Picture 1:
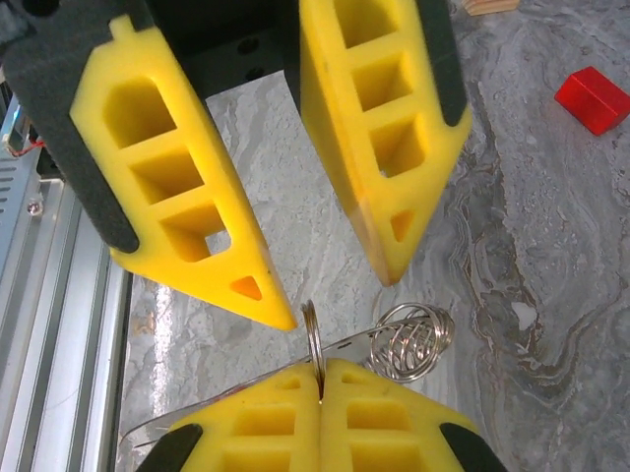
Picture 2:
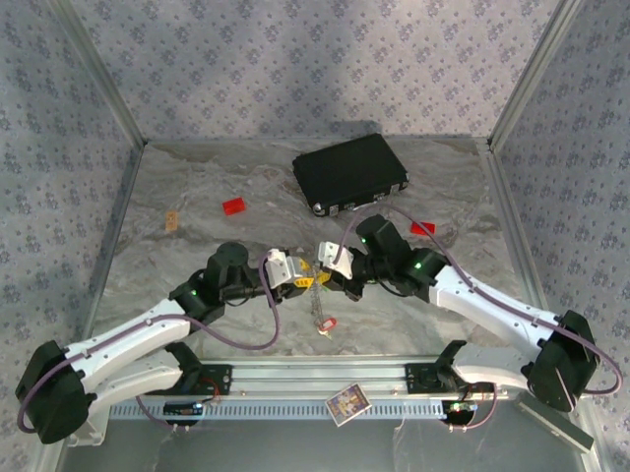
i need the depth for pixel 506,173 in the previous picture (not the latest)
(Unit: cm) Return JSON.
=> {"result_cm": 34.9}
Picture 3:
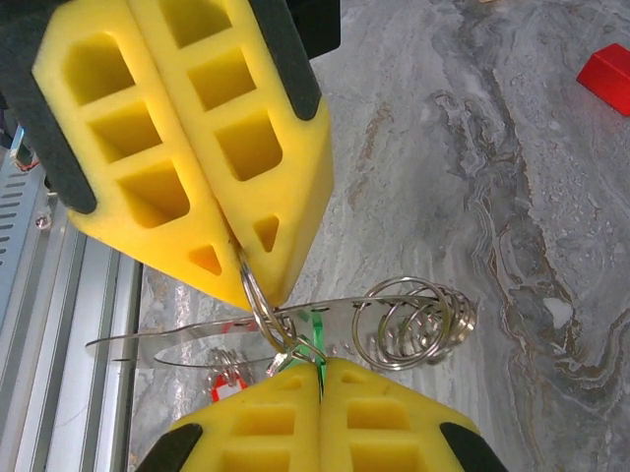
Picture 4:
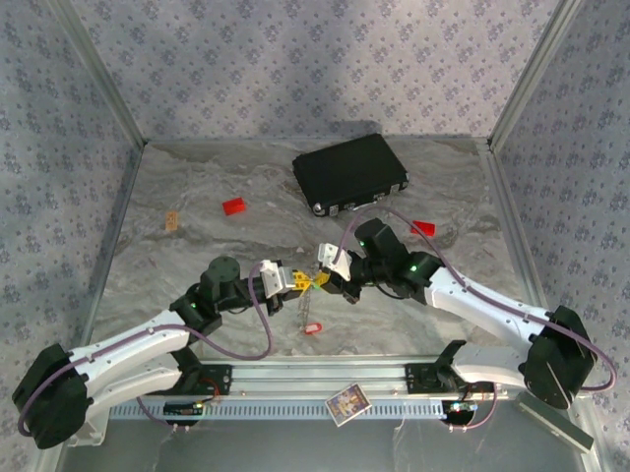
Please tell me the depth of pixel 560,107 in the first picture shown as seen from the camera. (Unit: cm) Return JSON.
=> {"result_cm": 39.1}
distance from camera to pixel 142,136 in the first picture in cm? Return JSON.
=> {"result_cm": 7.7}
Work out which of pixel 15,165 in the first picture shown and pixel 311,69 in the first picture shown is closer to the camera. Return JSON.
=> {"result": "pixel 311,69 in the first picture shown"}
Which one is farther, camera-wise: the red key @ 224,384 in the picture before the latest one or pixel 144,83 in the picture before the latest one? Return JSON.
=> {"result": "red key @ 224,384 in the picture before the latest one"}
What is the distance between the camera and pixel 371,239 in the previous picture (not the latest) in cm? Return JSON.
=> {"result_cm": 29.6}
